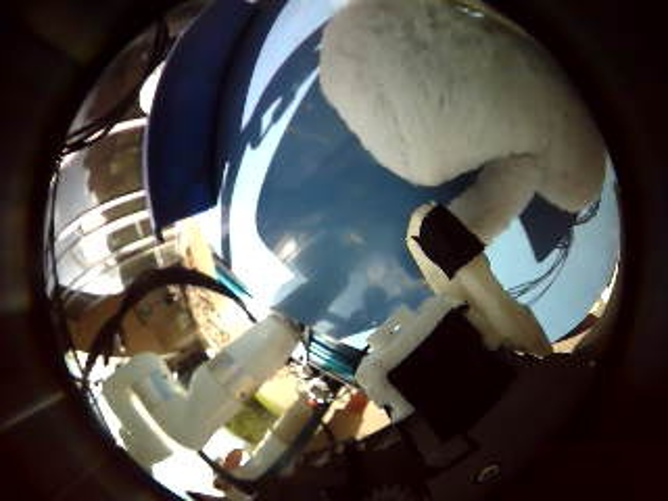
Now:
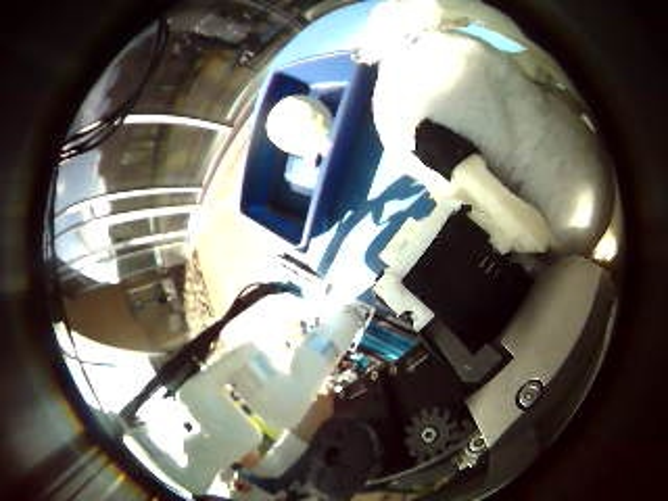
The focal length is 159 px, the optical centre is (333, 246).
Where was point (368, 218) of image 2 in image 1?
[243, 168]
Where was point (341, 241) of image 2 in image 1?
[227, 217]
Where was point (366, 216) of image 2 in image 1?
[240, 165]
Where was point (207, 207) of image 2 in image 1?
hidden
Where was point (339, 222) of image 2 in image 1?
[220, 188]
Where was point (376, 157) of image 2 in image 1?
[248, 70]
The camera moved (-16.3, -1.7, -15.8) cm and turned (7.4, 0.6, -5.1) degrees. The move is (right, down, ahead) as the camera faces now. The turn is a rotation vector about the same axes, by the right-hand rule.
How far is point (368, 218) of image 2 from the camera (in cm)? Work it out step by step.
In image 1: (243, 168)
Lens distortion: too large to triangulate
Estimated depth ≈ 31.4 cm
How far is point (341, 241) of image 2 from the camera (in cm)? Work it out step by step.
In image 1: (227, 217)
Lens distortion: too large to triangulate
Estimated depth ≈ 35.5 cm
